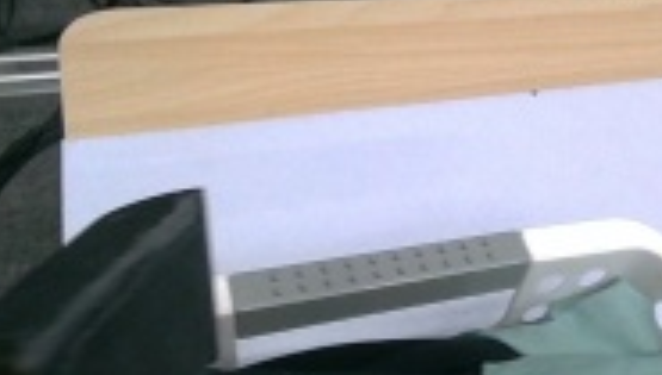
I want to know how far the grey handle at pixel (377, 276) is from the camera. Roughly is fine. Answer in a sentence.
Seen from the camera, the grey handle at pixel (377, 276) lies at a depth of 20 cm.
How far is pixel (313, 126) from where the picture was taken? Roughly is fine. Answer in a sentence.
The camera is separated from pixel (313, 126) by 33 cm.
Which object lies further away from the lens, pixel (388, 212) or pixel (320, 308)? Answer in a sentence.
Of the pair pixel (388, 212) and pixel (320, 308), the one farther out is pixel (388, 212).
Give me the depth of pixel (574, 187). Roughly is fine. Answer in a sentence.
Relative to the camera, pixel (574, 187) sits at a depth of 33 cm.
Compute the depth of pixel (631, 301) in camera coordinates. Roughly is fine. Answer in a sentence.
Measured from the camera, pixel (631, 301) is 22 cm away.
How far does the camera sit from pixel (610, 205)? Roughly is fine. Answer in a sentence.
The range from the camera to pixel (610, 205) is 32 cm.
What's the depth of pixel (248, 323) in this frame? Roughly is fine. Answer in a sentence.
From where the picture was taken, pixel (248, 323) is about 20 cm away.
